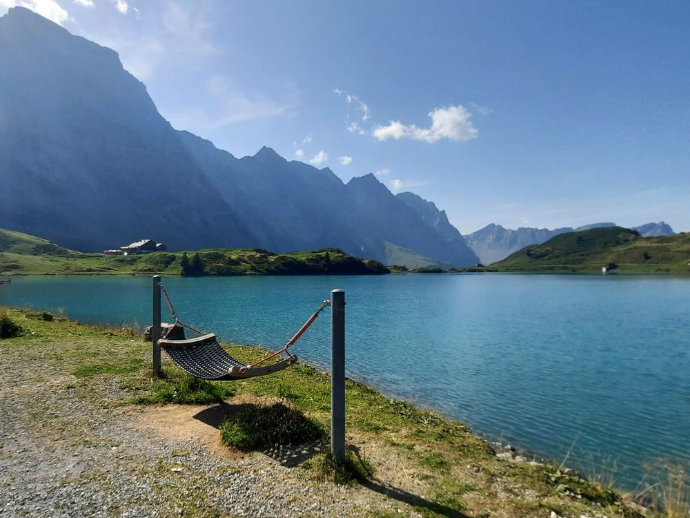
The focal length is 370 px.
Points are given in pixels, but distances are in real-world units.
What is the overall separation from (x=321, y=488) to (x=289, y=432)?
2343mm

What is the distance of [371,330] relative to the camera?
1610 inches

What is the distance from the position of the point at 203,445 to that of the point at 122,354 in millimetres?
12131

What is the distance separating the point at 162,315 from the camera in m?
48.9

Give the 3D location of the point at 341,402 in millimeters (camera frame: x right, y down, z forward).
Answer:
(-70, 3236, 8375)

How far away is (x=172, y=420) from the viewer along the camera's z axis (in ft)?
35.7

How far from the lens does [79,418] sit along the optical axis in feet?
34.8

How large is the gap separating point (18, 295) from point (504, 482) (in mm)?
91125

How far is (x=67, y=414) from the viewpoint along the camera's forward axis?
10898mm

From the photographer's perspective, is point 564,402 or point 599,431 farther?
point 564,402

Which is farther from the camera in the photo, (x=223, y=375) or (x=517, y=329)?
(x=517, y=329)

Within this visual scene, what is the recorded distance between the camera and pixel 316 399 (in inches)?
546

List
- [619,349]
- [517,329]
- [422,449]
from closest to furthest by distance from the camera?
[422,449]
[619,349]
[517,329]

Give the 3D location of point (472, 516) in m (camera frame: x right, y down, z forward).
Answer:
(2.41, 4.86, 6.98)

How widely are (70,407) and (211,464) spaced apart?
6240 millimetres

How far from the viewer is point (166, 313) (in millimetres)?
49344

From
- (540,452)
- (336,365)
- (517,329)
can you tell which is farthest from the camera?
(517,329)

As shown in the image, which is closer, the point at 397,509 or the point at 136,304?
the point at 397,509

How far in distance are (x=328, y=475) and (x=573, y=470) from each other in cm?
815

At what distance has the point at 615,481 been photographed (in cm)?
1200

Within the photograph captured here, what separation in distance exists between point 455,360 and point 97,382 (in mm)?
23302

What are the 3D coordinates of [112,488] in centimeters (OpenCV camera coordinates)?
(-450, 444, 716)

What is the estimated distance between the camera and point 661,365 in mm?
29188
